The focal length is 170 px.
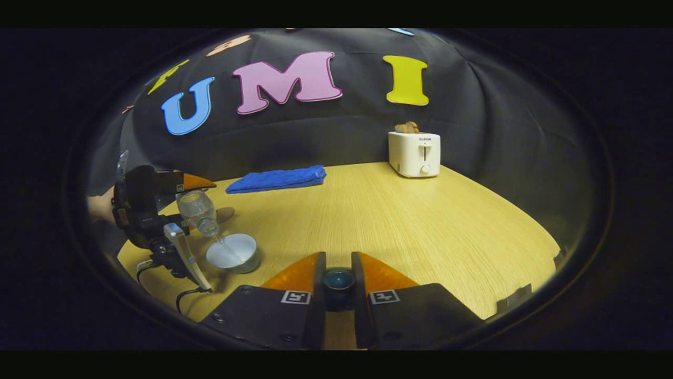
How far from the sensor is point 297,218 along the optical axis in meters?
0.361

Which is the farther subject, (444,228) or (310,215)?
(310,215)

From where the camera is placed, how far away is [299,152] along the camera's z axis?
64.8cm

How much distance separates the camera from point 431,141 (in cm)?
43.9

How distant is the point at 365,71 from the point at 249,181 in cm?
65.9

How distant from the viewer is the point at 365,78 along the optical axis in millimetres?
494

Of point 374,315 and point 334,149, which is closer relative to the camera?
point 374,315

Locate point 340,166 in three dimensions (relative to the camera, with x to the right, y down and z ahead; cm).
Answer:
(1.2, -13.1, 70.8)

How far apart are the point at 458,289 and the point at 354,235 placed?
203 mm

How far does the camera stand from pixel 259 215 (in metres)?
0.385

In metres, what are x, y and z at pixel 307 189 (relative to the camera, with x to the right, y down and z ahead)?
(-0.095, -0.016, 0.521)

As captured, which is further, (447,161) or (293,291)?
(447,161)

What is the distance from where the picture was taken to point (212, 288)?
0.536 feet

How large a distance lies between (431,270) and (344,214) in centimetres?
22.0

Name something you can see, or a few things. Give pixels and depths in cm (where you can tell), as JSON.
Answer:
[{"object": "brown round coaster", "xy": [227, 213], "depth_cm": 39.8}, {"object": "bottle", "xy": [199, 210]}, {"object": "small dark-blue teacup lid", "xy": [338, 280], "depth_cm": 10.1}, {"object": "folded blue cloth", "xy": [278, 179], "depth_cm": 57.7}, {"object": "white toaster", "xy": [414, 153], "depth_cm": 47.1}, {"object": "wooden table", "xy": [420, 226], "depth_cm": 28.4}]

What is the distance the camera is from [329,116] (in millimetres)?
575

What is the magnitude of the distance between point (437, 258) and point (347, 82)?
2.164 feet

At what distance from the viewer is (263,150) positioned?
615 mm
